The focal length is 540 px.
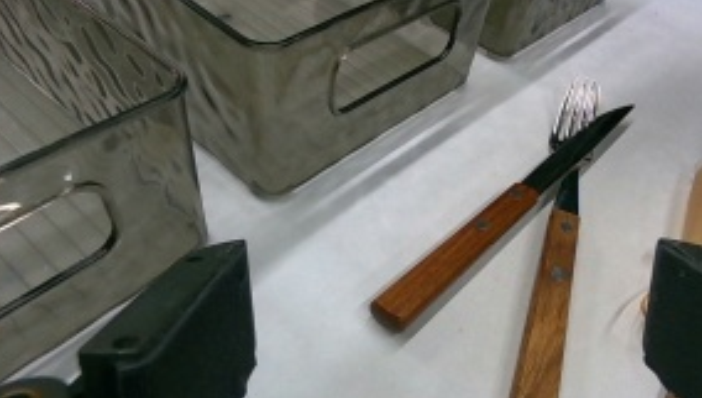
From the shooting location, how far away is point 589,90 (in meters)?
0.304

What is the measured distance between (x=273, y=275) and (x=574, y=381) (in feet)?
0.401

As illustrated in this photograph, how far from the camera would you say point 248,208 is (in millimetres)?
235

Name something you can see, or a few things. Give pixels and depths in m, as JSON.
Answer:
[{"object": "knife", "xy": [495, 221], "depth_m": 0.226}]

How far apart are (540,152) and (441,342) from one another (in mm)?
131

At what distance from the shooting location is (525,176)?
26.5 cm

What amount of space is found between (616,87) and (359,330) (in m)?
0.239

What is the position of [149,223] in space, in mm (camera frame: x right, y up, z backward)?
(-66, -9, -186)

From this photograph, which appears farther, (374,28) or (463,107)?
(463,107)

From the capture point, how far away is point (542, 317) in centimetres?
19.5

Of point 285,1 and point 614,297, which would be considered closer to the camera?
point 614,297

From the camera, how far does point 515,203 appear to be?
9.20 inches

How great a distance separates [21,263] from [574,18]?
14.36 inches

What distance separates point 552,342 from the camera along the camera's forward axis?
18.8 centimetres

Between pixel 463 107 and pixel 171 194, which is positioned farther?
pixel 463 107

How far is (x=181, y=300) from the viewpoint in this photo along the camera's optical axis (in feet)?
0.254

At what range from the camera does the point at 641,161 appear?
0.919 feet

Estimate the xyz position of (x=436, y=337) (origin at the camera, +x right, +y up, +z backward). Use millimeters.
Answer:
(33, -53, -199)
